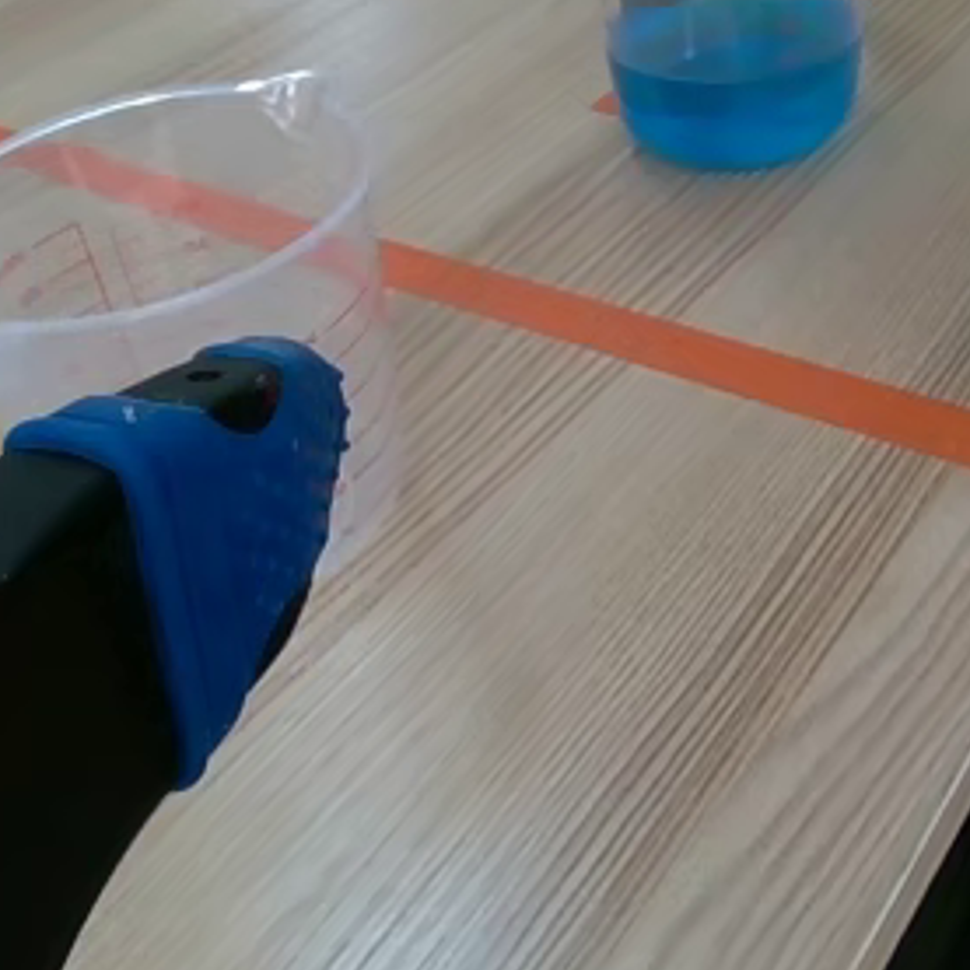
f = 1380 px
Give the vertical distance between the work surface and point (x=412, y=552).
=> 0.0 centimetres
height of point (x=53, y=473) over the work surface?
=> 14.9 centimetres
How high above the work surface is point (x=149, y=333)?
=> 8.3 centimetres
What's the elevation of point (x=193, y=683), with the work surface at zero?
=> 13.0 centimetres
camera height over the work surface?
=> 20.8 centimetres
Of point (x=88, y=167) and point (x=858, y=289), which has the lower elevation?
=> Point (x=858, y=289)
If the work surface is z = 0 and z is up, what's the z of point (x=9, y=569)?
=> 15.1 centimetres
